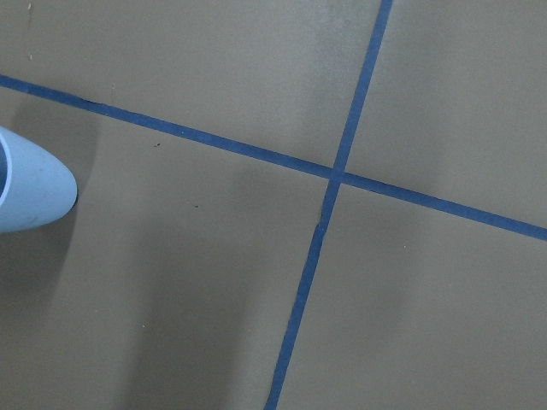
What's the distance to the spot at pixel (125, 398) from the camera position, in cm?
roughly 33.7 centimetres
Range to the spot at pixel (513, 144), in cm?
roughly 34.3 centimetres
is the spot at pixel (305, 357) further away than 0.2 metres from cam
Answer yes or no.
yes
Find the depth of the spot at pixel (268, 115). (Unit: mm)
roughly 350 millimetres
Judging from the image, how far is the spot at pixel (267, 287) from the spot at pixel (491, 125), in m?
roughly 0.241 metres
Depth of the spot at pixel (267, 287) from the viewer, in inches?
roughly 13.4 inches
